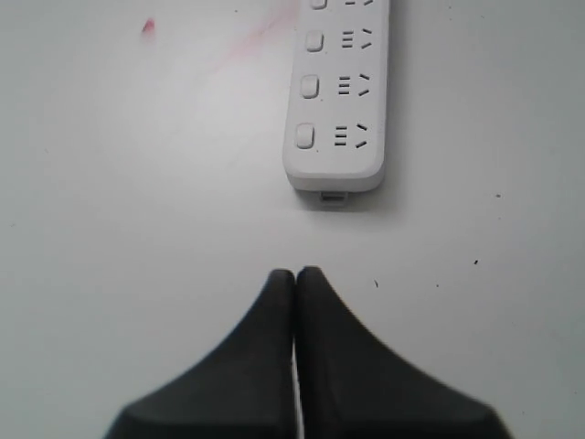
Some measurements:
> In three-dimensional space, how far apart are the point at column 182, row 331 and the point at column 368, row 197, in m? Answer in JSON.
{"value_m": 0.161}
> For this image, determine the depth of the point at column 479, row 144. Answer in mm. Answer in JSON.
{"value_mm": 320}
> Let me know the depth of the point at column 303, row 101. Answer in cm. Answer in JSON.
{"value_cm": 33.1}
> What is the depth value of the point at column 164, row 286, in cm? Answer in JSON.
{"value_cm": 32.9}
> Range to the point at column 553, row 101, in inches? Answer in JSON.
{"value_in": 12.6}
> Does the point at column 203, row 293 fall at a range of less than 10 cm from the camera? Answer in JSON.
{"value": false}
